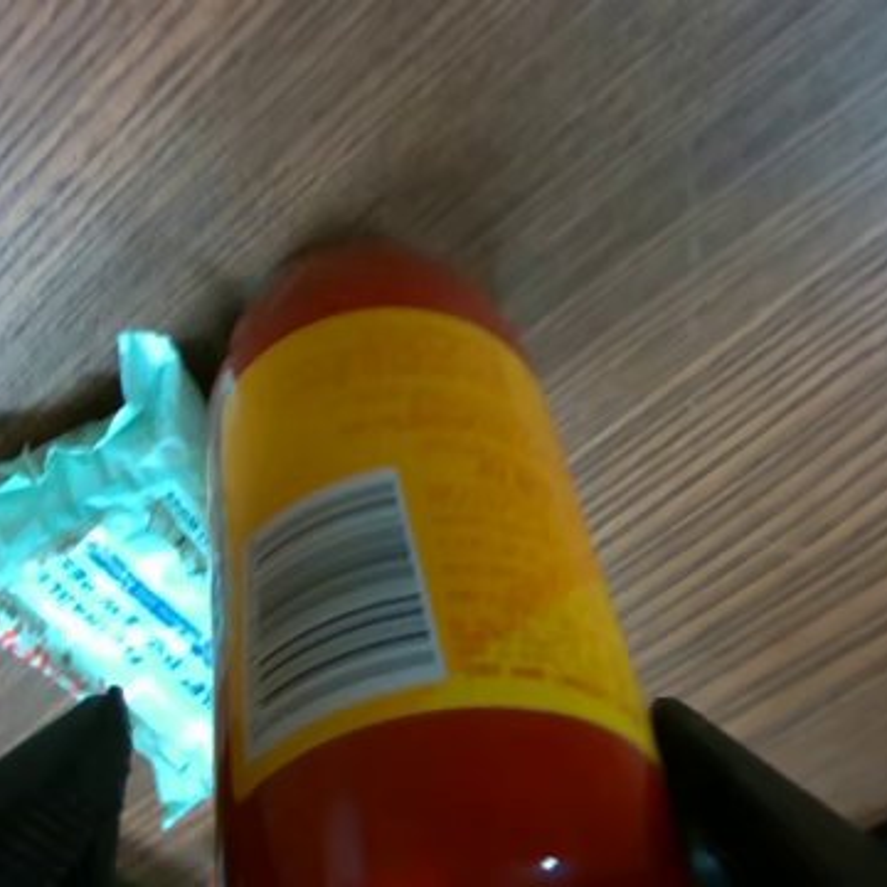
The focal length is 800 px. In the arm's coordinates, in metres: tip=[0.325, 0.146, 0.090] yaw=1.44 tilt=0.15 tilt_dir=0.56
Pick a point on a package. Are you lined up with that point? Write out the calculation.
Package: at (60, 550)
Where the gripper would land: (343, 358)
Gap right in the image ~ -0.058 m
Gap up in the image ~ -0.022 m
Image right, in the arm's axes = (cos(yaw), sin(yaw)) = (cos(1.44), sin(1.44)) = (0.130, 0.991)
Image up, in the arm's axes = (-sin(yaw), cos(yaw)) = (-0.991, 0.130)
Move = gap right * image right + gap up * image up = -0.058 * (0.130, 0.991) + (-0.022) * (-0.991, 0.130) = (0.014, -0.060) m
Target = tip + move = (0.325, 0.146) + (0.014, -0.060) = (0.339, 0.086) m
Length of the move = sqrt(0.014**2 + (-0.060)**2) = 0.062 m
Lined up (within 0.02 m)? 0.062 >= 0.02, so no
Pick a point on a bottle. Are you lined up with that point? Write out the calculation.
Bottle: at (437, 760)
Where the gripper would land: (343, 358)
Gap right in the image ~ 0.004 m
Gap up in the image ~ 0.018 m (as if seen from straight overhead; perspective puts the point's pixel below the landing spot)
Image right, in the arm's axes = (cos(yaw), sin(yaw)) = (cos(1.44), sin(1.44)) = (0.130, 0.991)
Image up, in the arm's axes = (-sin(yaw), cos(yaw)) = (-0.991, 0.130)
Move = gap right * image right + gap up * image up = 0.004 * (0.130, 0.991) + 0.018 * (-0.991, 0.130) = (-0.017, 0.006) m
Target = tip + move = (0.325, 0.146) + (-0.017, 0.006) = (0.308, 0.152) m
Length of the move = sqrt((-0.017)**2 + 0.006**2) = 0.018 m
Lined up (within 0.02 m)? 0.018 < 0.02, so yes
